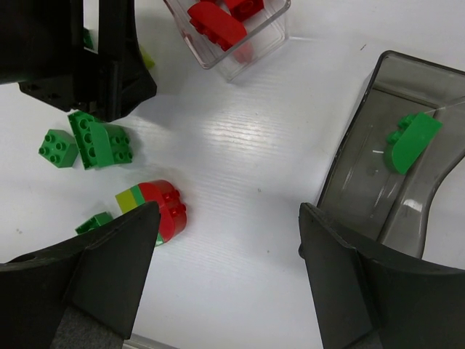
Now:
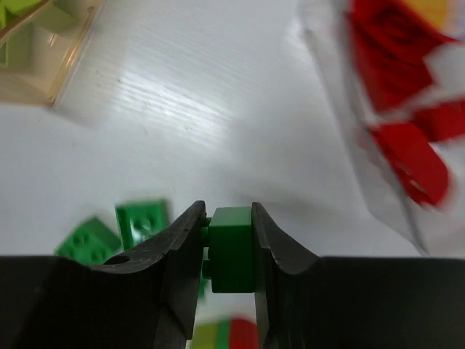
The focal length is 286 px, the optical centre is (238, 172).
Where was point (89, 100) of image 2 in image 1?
hidden
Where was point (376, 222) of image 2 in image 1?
[233, 89]
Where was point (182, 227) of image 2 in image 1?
on the gripper
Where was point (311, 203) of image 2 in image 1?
[186, 87]
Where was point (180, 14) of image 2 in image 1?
out of view
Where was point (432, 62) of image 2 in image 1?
out of view
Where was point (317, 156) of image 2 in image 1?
[182, 53]
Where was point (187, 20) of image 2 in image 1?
out of view
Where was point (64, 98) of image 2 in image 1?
hidden
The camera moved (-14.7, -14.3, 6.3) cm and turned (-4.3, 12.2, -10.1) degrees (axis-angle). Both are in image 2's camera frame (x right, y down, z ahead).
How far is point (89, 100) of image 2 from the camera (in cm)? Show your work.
In image 1: hidden, so can't triangulate
Estimated depth ≈ 19.7 cm
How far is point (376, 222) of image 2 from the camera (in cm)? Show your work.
In image 1: (233, 89)
Lens distortion: small
Corrected for the turn = (233, 89) rotated by (4.3, -12.2, 10.1) degrees = (188, 58)
Disparity in x = 188 - 376 = -188 px
Pixels from centre = 188 - 238 = -50 px
Depth = (focal length · move right - pixels from centre · move ahead) / disparity = (286 · (-14.7) - (-50) · 6.3) / (-188) = (-4204.2 - (-315)) / (-188) = -3889.2 / (-188) = 20.7 cm
